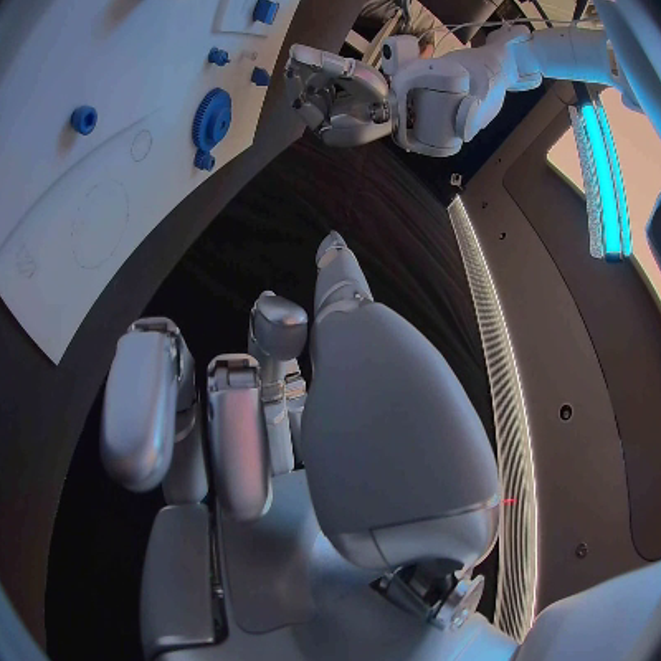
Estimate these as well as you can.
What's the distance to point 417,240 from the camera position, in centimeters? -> Around 153.3 centimeters.
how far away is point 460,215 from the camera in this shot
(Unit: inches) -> 87.4 inches from the camera.
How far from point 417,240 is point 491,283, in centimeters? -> roughly 75.7 centimeters
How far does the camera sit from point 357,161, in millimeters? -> 1586 millimeters or so.
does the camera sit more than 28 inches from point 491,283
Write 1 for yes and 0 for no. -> 1
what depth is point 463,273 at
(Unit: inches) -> The depth is 71.9 inches.
